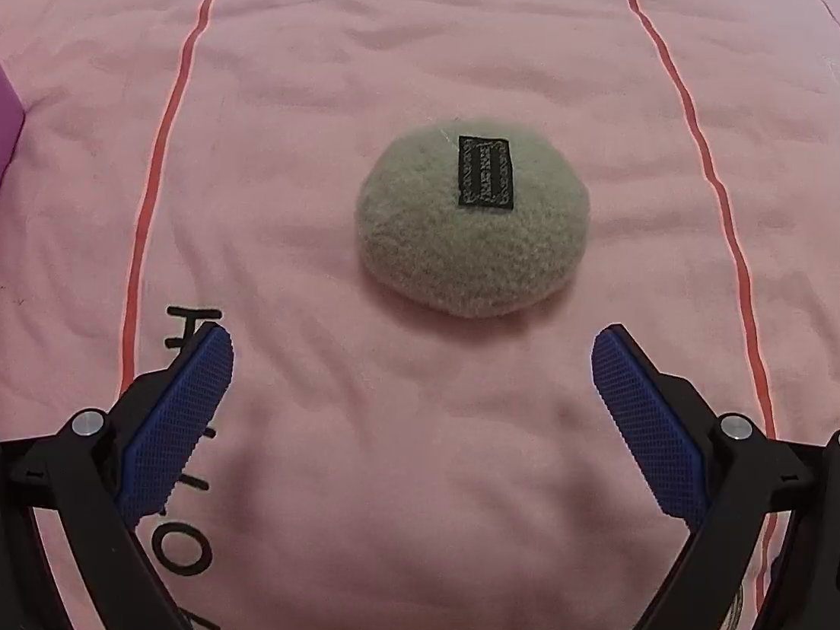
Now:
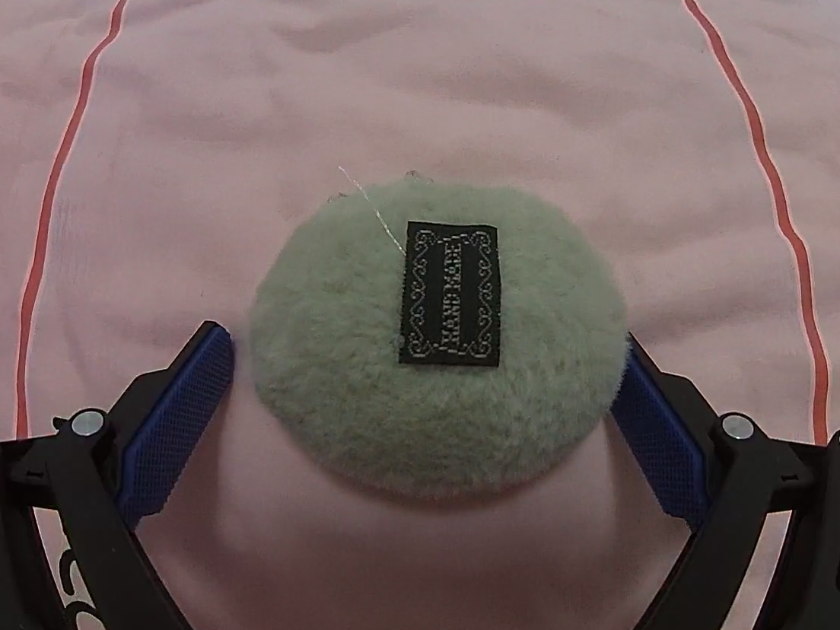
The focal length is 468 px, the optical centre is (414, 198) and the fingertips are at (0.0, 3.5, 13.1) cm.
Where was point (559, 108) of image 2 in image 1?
[547, 92]
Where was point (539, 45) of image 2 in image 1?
[533, 50]
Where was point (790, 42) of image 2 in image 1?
[727, 50]
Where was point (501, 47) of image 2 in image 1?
[506, 51]
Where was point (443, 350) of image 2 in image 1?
[482, 199]
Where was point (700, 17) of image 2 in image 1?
[652, 32]
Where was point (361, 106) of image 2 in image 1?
[412, 85]
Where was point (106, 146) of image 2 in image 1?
[211, 107]
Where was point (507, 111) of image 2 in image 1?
[510, 91]
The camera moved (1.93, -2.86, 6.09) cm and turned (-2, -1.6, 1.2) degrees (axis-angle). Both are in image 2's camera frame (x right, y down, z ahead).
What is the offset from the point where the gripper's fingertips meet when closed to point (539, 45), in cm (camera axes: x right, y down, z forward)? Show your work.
Match in image 1: (533, 50)
Lens distortion: too large to triangulate
Estimated depth ~ 14.9 cm
Right of the camera ~ 4.3 cm
Down from the camera ~ -5.2 cm
Offset = (right, down, depth) - fingertips = (4.3, -5.2, 14.9) - (0.0, 3.5, 13.1) = (4.3, -8.7, 1.8) cm
Between the fingers? no
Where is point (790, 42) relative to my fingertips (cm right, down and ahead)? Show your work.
Match in image 1: (727, 50)
Lens distortion: too large to triangulate
Estimated depth ~ 15.2 cm
Right of the camera ~ 17.1 cm
Down from the camera ~ -7.1 cm
Offset = (right, down, depth) - fingertips = (17.1, -7.1, 15.2) - (0.0, 3.5, 13.1) = (17.1, -10.6, 2.1) cm
Between the fingers? no
